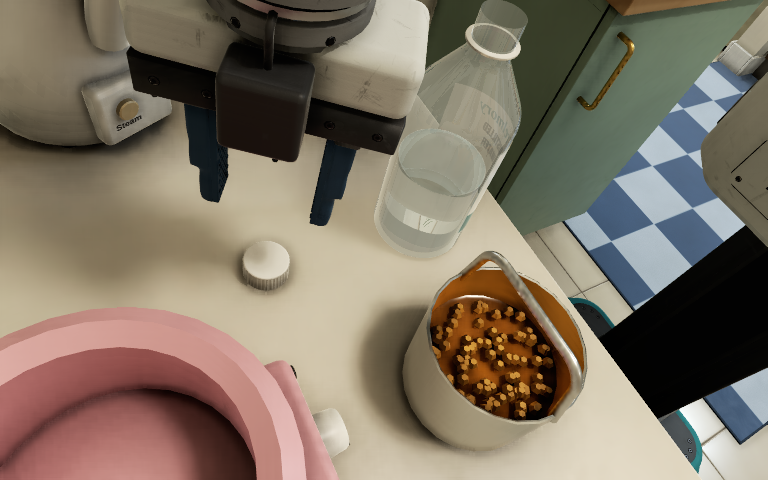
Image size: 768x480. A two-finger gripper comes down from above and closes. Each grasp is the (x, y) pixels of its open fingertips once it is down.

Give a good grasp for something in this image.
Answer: [[226, 268], [303, 270]]

